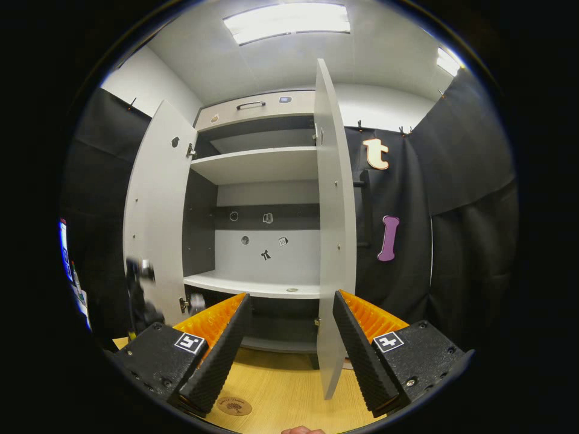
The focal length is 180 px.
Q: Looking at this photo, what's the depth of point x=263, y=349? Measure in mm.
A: approximately 400 mm
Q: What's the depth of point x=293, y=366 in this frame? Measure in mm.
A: approximately 363 mm
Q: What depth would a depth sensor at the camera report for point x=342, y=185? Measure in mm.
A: approximately 224 mm
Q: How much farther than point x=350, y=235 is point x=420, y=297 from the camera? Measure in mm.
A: approximately 629 mm
